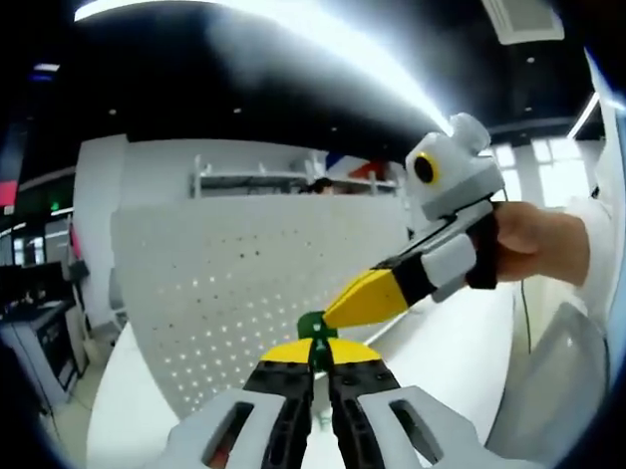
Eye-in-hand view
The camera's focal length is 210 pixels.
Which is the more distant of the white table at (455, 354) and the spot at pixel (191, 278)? the white table at (455, 354)
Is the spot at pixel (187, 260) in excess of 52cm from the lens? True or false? false
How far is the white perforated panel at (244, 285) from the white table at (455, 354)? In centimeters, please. 45.4cm
